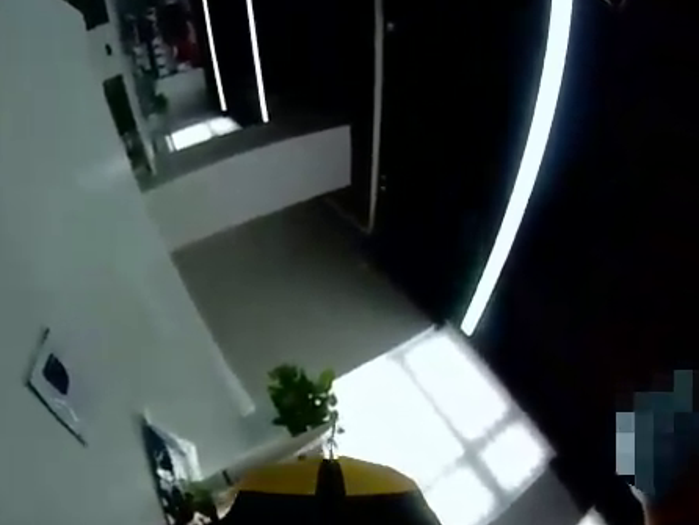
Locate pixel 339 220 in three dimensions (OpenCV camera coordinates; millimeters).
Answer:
(-116, -498, 3888)

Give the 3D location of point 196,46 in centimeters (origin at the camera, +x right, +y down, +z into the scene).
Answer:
(-241.1, -373.0, 426.1)

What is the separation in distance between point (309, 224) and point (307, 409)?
9.569 ft

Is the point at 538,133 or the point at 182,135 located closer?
the point at 538,133

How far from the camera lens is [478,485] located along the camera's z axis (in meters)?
1.998

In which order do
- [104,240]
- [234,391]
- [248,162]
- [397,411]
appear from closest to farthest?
[104,240]
[234,391]
[397,411]
[248,162]

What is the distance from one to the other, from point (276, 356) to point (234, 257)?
4.158 ft

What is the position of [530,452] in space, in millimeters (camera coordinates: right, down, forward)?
(1575, 1523, 2161)

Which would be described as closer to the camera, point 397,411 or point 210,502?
point 210,502

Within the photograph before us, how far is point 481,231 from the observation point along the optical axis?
264.0 cm

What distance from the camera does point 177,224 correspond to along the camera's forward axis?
2.630 metres

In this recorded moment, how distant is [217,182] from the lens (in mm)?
2625

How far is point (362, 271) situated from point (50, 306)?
3.196m

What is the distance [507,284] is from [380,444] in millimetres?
1657

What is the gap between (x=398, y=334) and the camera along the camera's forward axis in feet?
9.448

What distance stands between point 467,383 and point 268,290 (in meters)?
2.020

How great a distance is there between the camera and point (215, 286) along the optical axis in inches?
122.06

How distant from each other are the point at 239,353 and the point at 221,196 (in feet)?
4.511

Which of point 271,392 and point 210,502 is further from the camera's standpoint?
point 271,392

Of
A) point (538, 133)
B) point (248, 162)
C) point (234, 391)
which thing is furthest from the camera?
point (248, 162)

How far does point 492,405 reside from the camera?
8.113 feet

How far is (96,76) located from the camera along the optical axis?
0.581 meters

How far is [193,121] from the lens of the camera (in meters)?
5.176
